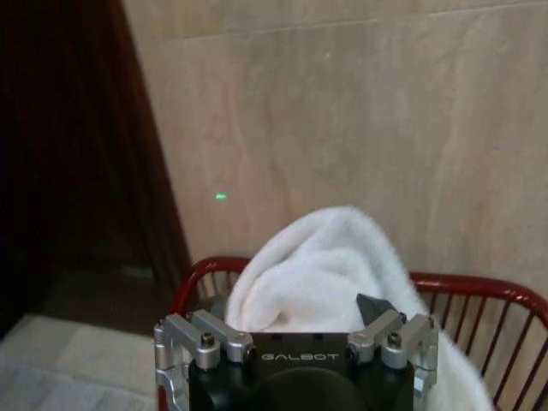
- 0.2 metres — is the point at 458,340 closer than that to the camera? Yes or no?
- no
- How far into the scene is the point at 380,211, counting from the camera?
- 316 millimetres
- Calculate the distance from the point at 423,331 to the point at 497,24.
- 204 millimetres
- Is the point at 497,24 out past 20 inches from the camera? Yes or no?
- no
